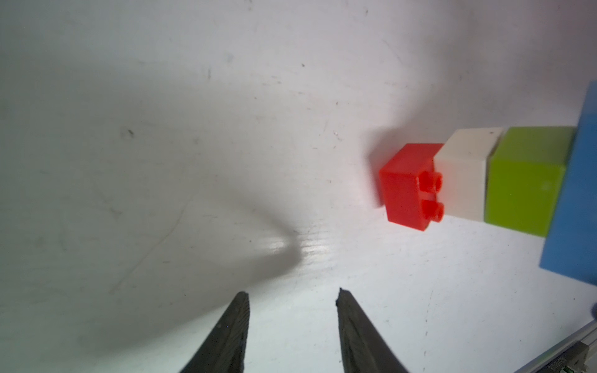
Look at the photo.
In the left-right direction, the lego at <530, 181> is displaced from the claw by 0.082 m right.
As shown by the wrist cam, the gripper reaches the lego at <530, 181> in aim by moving up.
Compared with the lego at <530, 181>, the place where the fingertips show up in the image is lower.
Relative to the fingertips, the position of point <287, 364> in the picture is lower.
